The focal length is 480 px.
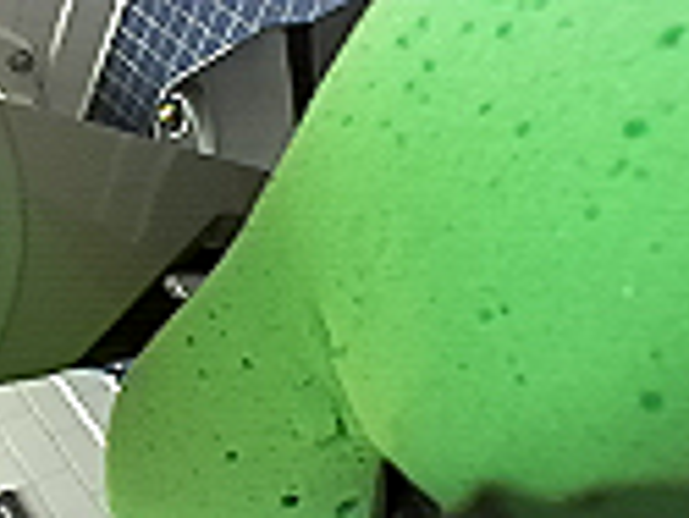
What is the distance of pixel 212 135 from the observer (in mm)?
586

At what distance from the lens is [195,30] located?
0.941m

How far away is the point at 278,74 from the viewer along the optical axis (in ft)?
1.743

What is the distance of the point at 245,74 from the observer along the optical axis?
556mm

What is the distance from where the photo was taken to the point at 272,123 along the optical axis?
0.536 m

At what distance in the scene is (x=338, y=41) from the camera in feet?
1.757

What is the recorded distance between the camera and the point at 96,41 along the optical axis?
1.048 m

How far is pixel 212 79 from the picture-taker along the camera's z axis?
0.582 meters

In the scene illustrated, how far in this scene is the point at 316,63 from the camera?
554 mm
